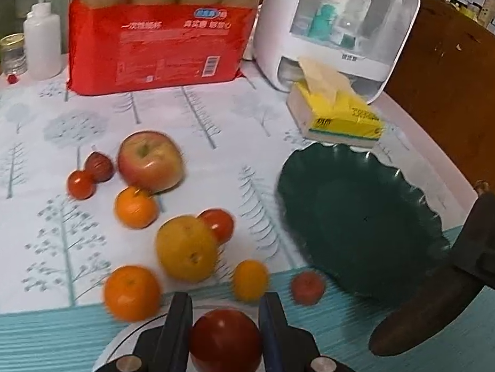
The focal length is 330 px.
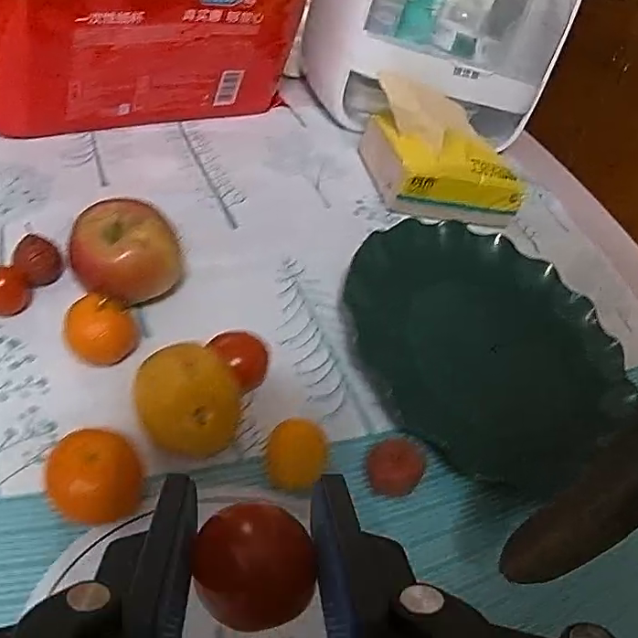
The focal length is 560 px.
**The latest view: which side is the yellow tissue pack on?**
Right.

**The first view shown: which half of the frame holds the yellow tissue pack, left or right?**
Right.

